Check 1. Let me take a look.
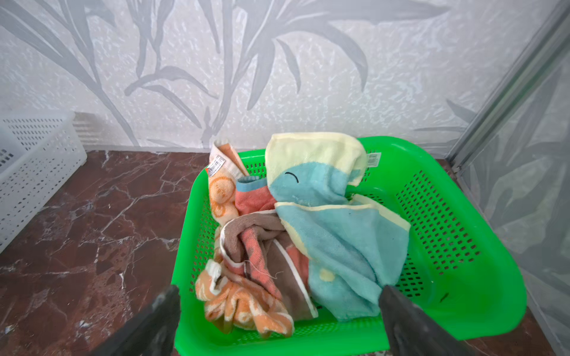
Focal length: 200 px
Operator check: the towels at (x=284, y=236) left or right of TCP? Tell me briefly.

Should be right.

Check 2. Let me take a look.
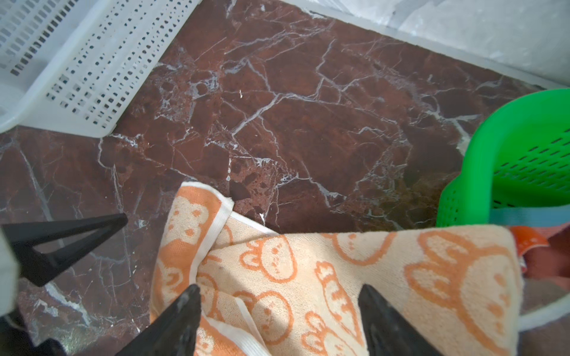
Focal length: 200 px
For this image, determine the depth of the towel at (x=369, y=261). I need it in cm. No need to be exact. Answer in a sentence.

Its depth is about 14 centimetres.

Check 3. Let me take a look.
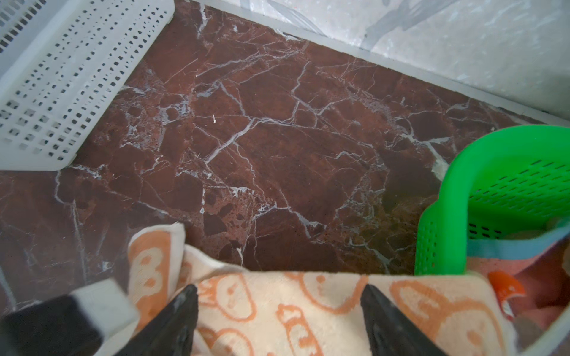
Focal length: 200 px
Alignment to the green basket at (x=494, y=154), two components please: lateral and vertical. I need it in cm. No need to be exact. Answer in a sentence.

I'd say 15 centimetres right and 4 centimetres up.

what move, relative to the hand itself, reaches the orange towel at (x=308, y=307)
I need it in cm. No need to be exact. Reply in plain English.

To get to the orange towel at (x=308, y=307): 2 centimetres right, 6 centimetres down and 3 centimetres forward.

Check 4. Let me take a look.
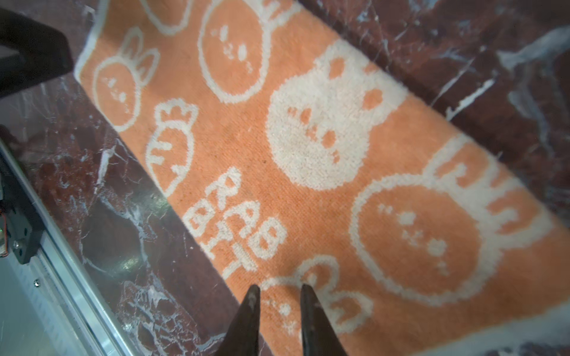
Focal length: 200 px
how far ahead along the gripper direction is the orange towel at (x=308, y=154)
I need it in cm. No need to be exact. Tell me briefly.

3 centimetres or so.

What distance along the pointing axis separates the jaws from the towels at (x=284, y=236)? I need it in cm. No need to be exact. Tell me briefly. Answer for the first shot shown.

About 17 centimetres.

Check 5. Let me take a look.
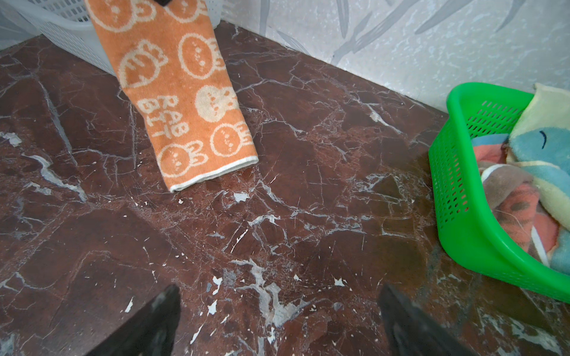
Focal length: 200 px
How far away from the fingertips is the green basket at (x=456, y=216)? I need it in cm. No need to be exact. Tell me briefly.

Something like 25 centimetres.

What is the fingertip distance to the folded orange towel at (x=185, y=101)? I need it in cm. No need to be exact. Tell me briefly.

Something like 26 centimetres.

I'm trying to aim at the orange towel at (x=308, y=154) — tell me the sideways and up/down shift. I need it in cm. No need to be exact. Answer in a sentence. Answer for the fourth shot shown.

Move 2 centimetres right and 5 centimetres up.

